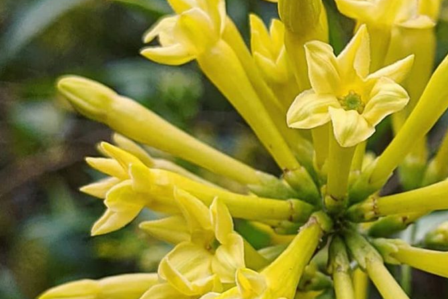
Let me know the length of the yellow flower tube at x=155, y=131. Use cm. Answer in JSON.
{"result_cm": 2.5}

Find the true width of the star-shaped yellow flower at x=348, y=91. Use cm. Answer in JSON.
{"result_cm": 1.1}

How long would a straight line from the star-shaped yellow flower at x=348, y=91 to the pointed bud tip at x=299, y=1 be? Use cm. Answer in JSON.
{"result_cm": 0.9}

